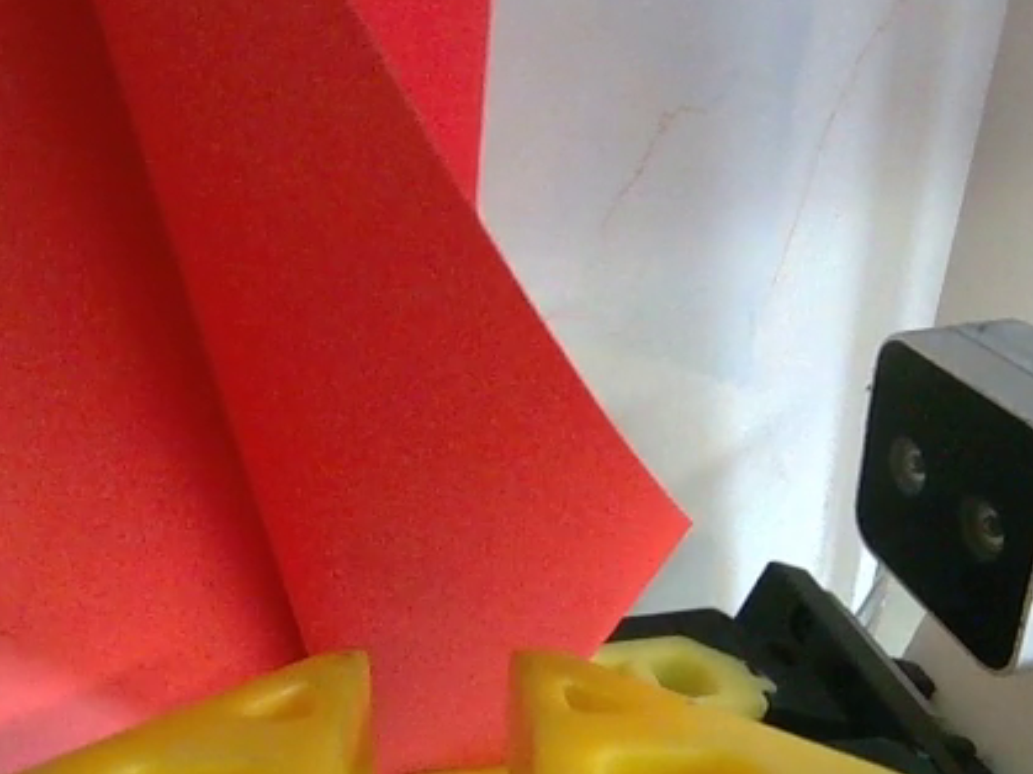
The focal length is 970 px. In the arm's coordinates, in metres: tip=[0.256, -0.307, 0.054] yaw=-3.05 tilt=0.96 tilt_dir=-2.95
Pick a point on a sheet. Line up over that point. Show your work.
Sheet: pixel (129, 242)
Spot straight below the gripper: (189, 579)
Gap right in the image: about -0.003 m
Gap up in the image: about 0.041 m
Image right, in the arm's axes = (cos(yaw), sin(yaw)) = (cos(-3.05), sin(-3.05)) = (-0.996, -0.091)
Image up, in the arm's axes = (-sin(yaw), cos(yaw)) = (0.091, -0.996)
Move = gap right * image right + gap up * image up = -0.003 * (-0.996, -0.091) + 0.041 * (0.091, -0.996) = (0.007, -0.041) m
New position = tip + move = (0.256, -0.307) + (0.007, -0.041) = (0.263, -0.348) m
Distance to move = sqrt(0.007^2 + (-0.041)^2) = 0.042 m
Already lined up (within 0.02 m)? 0.042 >= 0.02, so no
